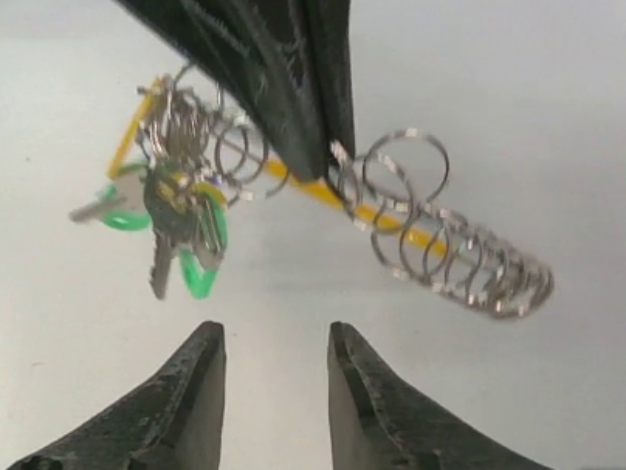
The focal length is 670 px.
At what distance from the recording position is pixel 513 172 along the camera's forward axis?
0.41 metres

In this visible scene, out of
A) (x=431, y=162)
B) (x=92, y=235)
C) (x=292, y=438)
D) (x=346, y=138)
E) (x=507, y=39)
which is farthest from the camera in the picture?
(x=507, y=39)

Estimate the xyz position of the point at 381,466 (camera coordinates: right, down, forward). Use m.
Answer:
(0.008, 0.026, 0.075)

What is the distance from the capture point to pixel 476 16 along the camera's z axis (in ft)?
1.55

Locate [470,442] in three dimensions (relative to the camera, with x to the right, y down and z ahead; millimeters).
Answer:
(20, 26, 83)

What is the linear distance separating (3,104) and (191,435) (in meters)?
0.35

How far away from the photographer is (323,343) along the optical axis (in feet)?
1.11

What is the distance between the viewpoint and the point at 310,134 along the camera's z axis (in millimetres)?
156

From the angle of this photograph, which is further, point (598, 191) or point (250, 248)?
point (598, 191)

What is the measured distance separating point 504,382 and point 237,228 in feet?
0.53

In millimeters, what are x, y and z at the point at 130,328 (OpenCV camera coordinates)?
(-91, 46, 326)

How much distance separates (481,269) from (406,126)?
0.24 metres

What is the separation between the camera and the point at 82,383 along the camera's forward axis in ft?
1.01

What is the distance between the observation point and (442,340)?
1.148 feet

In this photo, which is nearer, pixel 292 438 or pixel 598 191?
pixel 292 438

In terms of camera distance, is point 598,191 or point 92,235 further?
point 598,191

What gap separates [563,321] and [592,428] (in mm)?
58

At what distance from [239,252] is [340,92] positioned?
21.3cm

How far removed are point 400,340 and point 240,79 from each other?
21.8 cm

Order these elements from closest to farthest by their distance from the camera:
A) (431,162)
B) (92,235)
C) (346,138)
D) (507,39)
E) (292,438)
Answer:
(346,138), (292,438), (92,235), (431,162), (507,39)

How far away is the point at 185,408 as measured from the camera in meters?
0.09

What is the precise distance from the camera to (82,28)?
0.41m

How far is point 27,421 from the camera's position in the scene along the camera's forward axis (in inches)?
11.68
